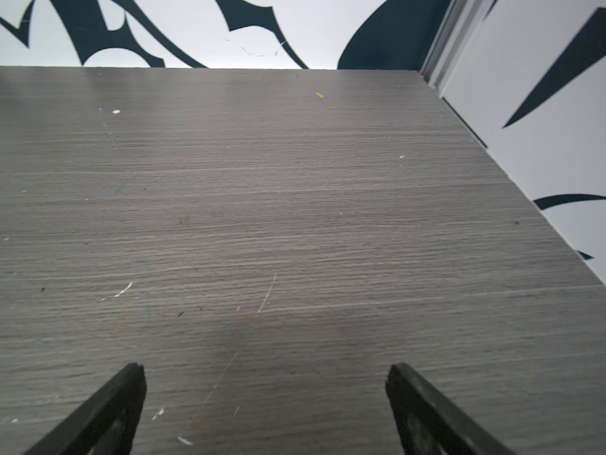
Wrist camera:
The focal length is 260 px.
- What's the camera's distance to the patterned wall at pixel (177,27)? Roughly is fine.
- 33 cm
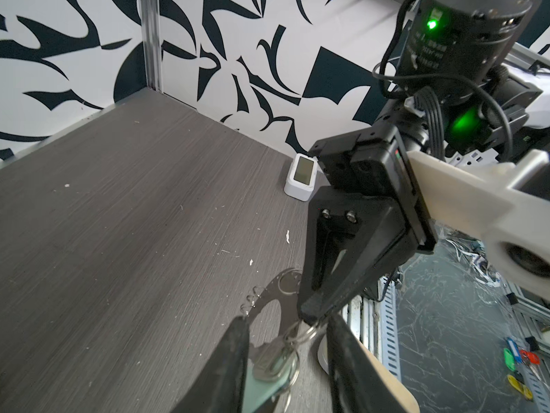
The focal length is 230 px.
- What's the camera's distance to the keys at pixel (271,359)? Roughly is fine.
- 12 cm
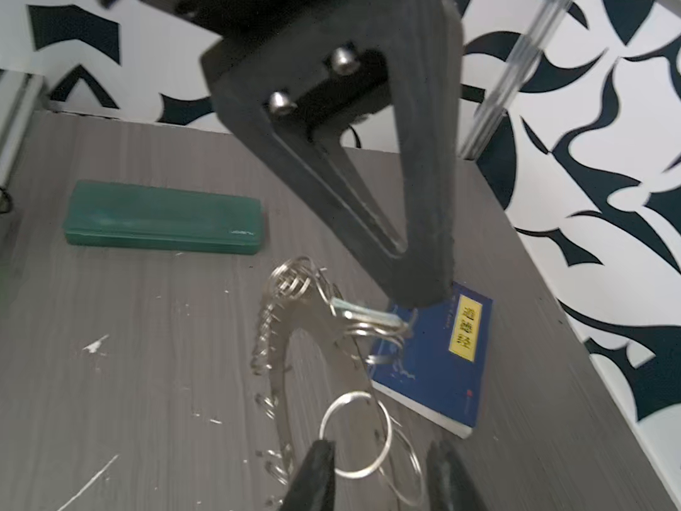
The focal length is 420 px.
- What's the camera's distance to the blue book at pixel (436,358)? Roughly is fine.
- 50 cm
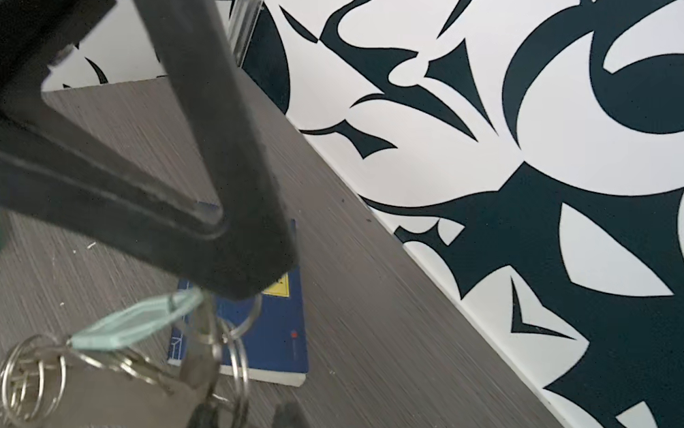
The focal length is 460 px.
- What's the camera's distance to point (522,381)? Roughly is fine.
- 60 cm
